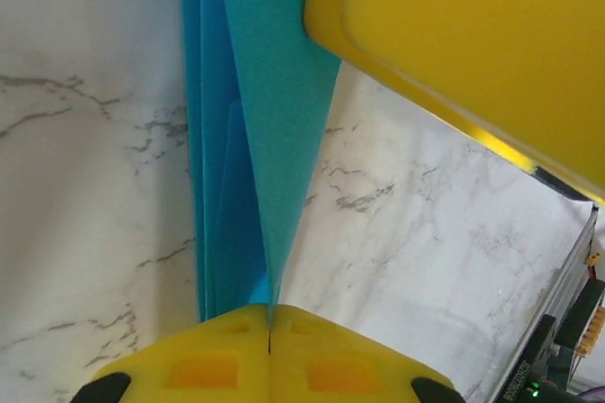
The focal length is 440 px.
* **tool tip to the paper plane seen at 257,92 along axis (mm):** 5
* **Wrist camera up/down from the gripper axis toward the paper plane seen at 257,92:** up
